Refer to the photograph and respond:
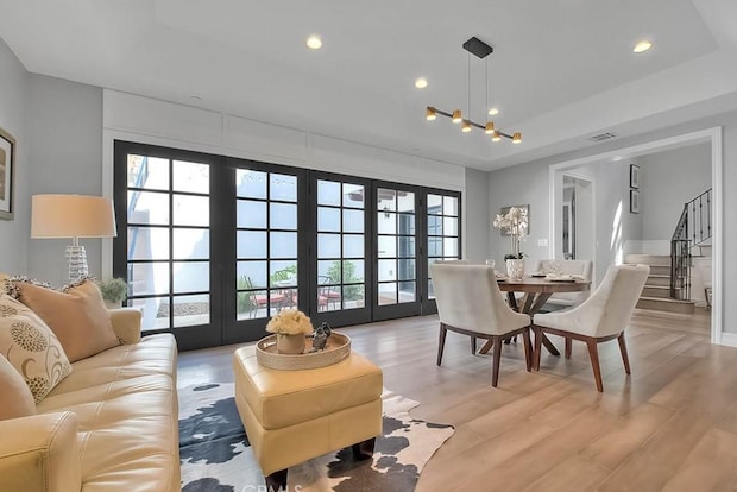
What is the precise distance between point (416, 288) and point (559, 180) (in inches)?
111

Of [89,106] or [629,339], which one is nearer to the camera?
[89,106]

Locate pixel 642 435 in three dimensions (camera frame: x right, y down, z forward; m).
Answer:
(1.49, 1.03, 1.84)

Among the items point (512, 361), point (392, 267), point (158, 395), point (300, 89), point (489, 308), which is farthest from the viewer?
point (392, 267)

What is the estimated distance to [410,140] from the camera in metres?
4.68

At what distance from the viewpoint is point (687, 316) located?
522cm

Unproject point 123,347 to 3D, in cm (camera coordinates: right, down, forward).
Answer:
(-143, 59, 201)

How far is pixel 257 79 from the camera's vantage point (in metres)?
3.44

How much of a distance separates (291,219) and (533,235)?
12.6 feet

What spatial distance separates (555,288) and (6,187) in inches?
163

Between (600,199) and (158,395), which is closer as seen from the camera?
(158,395)

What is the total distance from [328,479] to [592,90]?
4808mm

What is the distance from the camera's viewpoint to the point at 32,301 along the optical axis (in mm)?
1641

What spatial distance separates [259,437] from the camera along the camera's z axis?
4.53 feet

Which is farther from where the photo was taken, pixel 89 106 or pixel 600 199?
pixel 600 199

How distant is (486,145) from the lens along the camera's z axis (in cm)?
554

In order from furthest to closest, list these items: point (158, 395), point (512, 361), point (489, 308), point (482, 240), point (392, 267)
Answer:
point (482, 240), point (392, 267), point (512, 361), point (489, 308), point (158, 395)

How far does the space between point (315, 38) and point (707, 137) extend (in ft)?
14.5

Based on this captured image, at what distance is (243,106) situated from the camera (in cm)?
356

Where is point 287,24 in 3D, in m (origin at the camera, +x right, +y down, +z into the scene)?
(-0.67, -1.83, 2.85)

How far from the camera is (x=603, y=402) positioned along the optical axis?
2245 millimetres

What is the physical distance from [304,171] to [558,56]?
294 cm

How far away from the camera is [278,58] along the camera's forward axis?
3.42 metres
